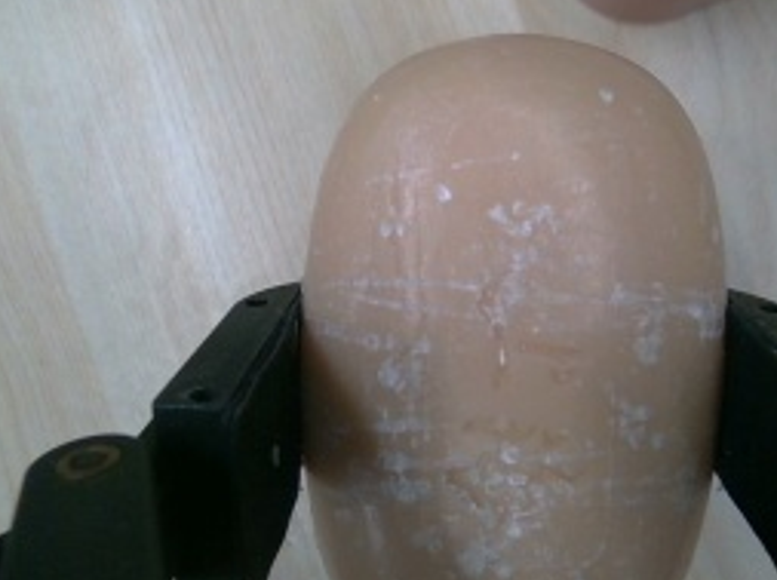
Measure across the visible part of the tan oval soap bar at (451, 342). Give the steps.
Real size ≈ 5.1 cm
Edges: (305, 342), (720, 342)
Apparent size = 720 - 305 = 415 px
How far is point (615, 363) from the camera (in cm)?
7.4
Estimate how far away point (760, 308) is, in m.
0.09
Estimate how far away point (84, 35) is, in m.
0.15
